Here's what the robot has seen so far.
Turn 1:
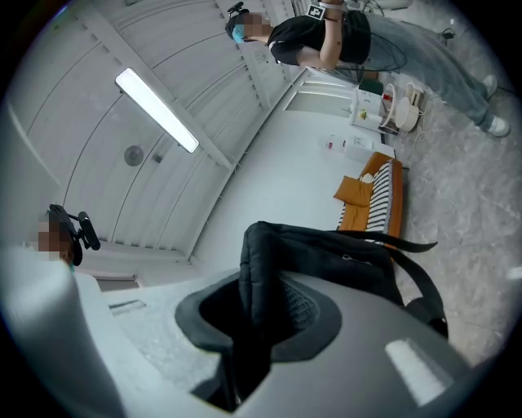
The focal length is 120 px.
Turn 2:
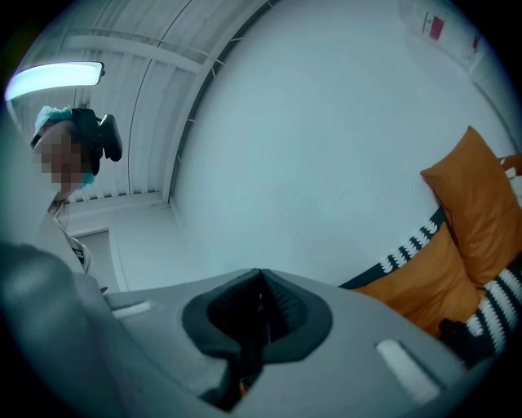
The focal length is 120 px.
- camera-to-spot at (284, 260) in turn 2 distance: 0.78 m
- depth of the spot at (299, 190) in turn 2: 0.68 m
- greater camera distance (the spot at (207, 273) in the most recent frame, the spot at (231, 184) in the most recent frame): the spot at (207, 273) in the most recent frame
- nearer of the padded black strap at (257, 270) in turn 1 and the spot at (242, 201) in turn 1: the padded black strap at (257, 270) in turn 1
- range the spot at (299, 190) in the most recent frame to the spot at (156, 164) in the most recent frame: 1.98 m
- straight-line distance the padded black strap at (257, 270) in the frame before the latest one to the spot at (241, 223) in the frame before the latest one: 2.18 m
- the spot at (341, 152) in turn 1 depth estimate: 1.99 m
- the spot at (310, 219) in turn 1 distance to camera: 1.92 m
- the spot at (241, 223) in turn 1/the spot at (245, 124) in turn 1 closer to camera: the spot at (241, 223) in turn 1
